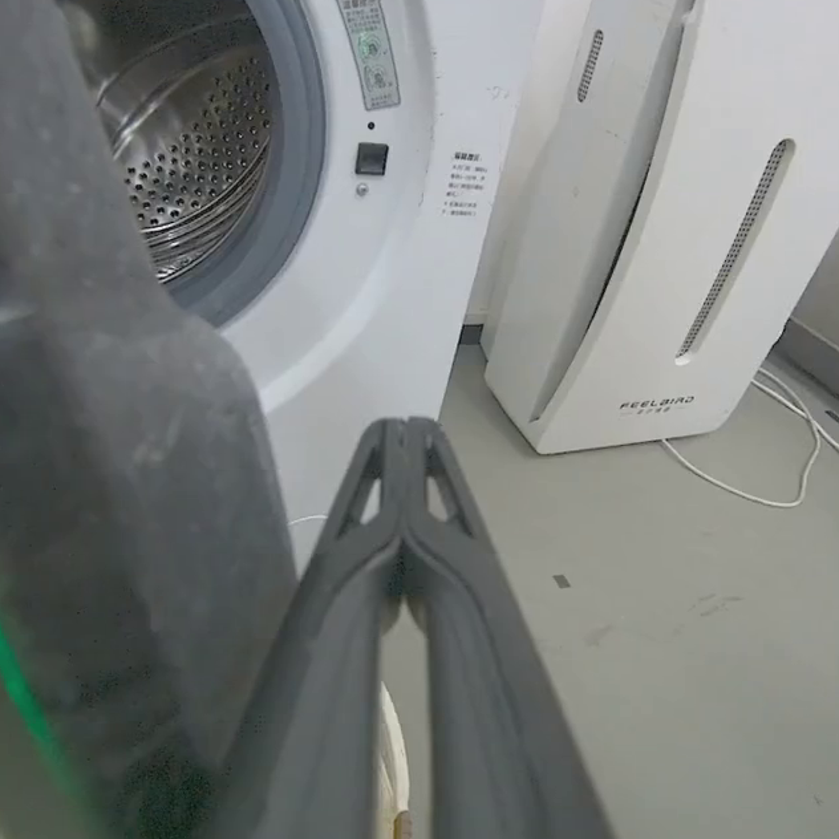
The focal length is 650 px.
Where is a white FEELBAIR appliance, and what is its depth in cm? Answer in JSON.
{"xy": [750, 35], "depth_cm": 65.5}
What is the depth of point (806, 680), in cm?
75.0
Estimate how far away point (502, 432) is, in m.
1.034
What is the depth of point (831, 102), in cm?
73.2
